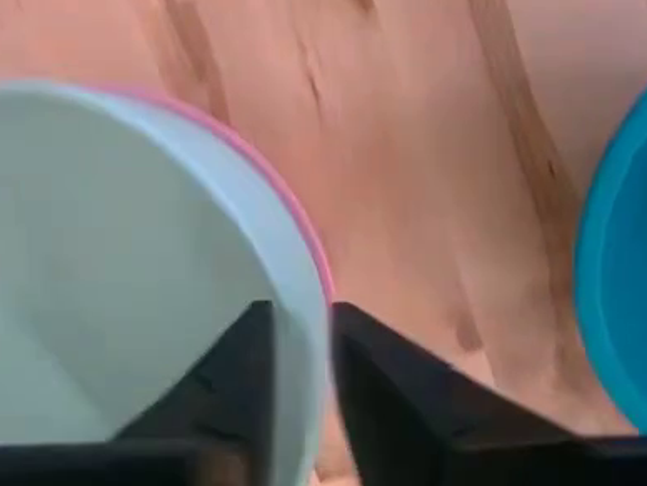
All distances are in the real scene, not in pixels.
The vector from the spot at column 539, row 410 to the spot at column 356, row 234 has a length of 4.2 inches.
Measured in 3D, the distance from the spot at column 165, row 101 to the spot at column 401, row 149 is 3.8 inches.
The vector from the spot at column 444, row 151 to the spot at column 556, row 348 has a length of 3.7 inches.
